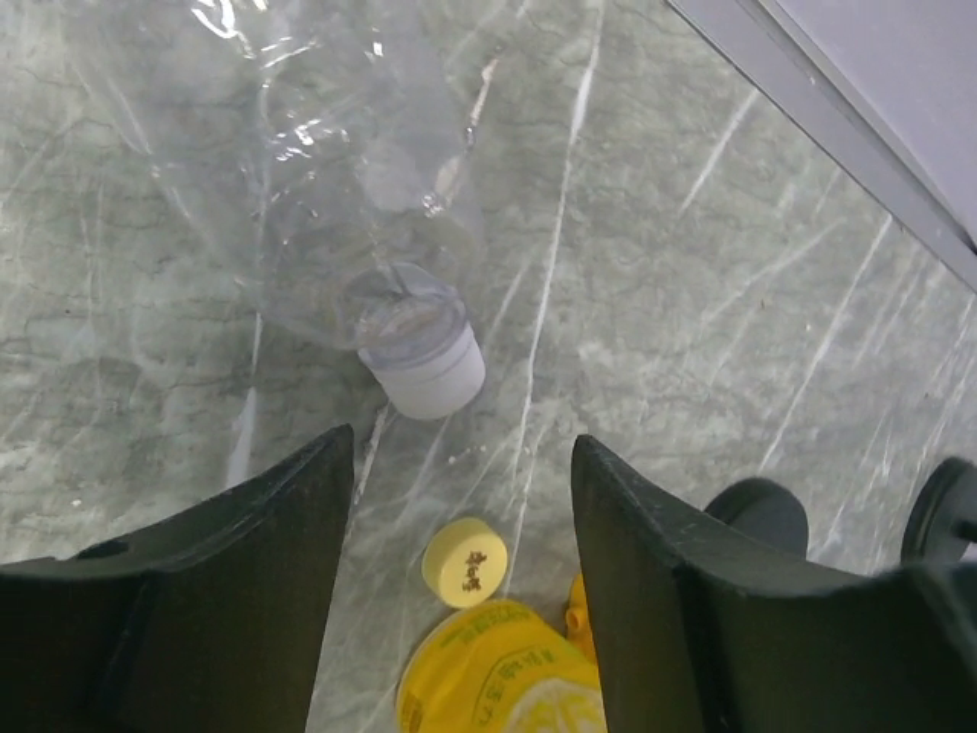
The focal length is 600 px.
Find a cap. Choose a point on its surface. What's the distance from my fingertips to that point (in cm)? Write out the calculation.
Where the fingertips would meet: at (462, 441), depth ≈ 14.9 cm
Cap: at (466, 558), depth ≈ 20.7 cm
Forward = object depth - fingertip depth = 20.7 - 14.9 = 5.8 cm
Right of the fingertips ≈ -0.1 cm
Down from the fingertips ≈ 4.7 cm
Straight-line distance = √(forward² + right² + down²) = √(5.8² + (-0.1)² + 4.7²) = 7.5 cm
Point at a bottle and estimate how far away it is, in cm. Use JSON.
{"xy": [293, 122], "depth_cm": 15.4}
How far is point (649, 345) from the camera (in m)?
0.251
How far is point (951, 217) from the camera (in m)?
0.400
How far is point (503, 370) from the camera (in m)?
0.212
